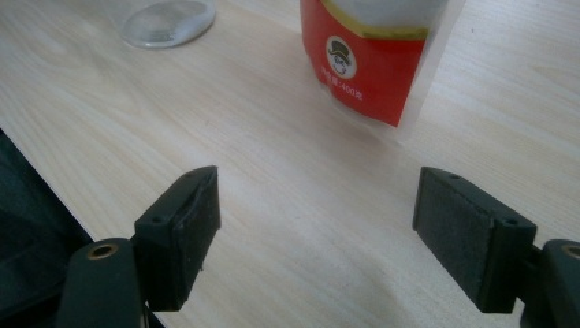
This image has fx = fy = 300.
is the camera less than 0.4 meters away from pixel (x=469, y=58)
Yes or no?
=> Yes.
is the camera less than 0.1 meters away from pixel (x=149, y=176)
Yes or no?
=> No.
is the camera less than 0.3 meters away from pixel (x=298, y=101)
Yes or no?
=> Yes.
